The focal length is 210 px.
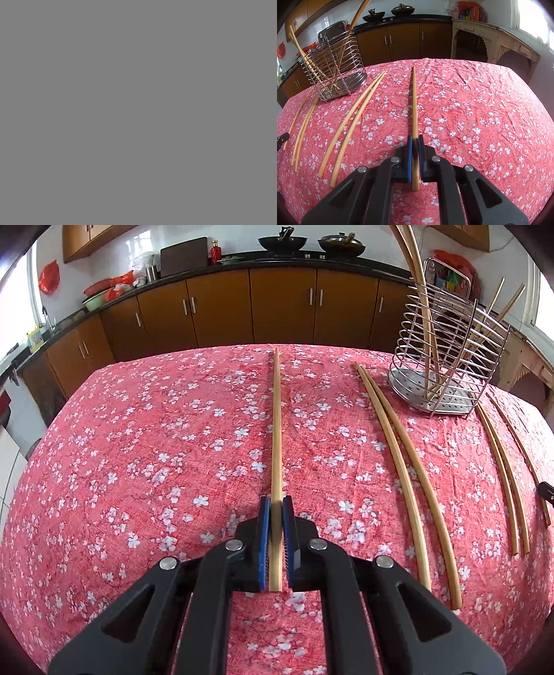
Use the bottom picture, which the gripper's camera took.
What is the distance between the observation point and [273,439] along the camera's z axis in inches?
6.43

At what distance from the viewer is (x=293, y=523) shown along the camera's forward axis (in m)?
0.094

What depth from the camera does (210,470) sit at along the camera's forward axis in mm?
149

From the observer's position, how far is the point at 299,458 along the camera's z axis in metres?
0.154

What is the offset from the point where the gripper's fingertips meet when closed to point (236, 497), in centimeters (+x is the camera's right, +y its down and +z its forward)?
(-2.6, -0.4, 0.4)

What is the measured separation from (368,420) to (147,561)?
8.08 inches

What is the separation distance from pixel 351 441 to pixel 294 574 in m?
0.121

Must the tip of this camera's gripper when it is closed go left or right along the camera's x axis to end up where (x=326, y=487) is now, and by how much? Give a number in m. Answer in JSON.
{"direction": "right", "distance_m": 0.034}

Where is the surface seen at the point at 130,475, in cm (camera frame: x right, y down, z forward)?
(-11.8, 2.1, 14.4)

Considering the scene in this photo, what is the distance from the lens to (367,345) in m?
1.204

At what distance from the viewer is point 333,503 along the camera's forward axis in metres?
0.131

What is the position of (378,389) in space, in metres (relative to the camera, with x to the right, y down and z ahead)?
(0.108, -0.065, 0.203)

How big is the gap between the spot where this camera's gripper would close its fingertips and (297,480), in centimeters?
2.3

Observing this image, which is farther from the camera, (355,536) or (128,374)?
(128,374)

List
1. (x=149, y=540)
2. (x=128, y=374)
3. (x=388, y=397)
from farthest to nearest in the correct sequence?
1. (x=128, y=374)
2. (x=388, y=397)
3. (x=149, y=540)

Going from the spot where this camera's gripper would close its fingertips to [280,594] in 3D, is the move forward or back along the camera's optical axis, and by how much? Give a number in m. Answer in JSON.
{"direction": "back", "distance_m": 0.035}

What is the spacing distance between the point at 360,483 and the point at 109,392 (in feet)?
1.071

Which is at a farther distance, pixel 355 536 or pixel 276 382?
pixel 276 382

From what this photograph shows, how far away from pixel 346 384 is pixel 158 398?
20.9cm

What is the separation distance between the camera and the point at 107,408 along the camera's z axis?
0.678 ft

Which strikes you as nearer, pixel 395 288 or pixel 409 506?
pixel 409 506

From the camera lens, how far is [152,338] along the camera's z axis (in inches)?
45.41

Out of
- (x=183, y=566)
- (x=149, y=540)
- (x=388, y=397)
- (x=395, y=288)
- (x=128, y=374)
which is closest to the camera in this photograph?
(x=183, y=566)

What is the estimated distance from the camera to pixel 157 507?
0.422 ft

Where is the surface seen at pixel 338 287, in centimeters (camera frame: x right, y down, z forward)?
(35.9, -93.3, 91.8)

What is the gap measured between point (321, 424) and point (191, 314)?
4.356 feet

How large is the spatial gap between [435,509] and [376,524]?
0.051 meters
